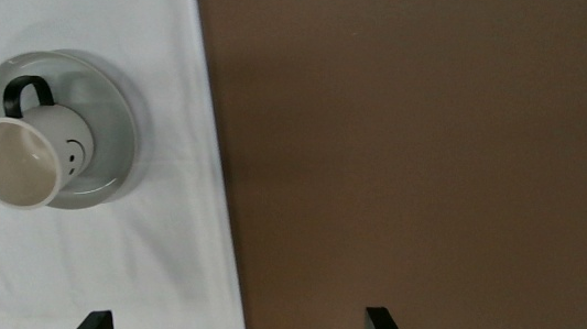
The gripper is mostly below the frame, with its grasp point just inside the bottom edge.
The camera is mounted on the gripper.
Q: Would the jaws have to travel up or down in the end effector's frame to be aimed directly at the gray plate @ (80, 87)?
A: up
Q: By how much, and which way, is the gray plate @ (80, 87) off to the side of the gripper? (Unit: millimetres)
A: left: 192
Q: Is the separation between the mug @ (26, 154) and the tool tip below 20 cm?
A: nope
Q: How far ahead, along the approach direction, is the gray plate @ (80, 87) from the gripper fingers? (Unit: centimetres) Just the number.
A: 31.8
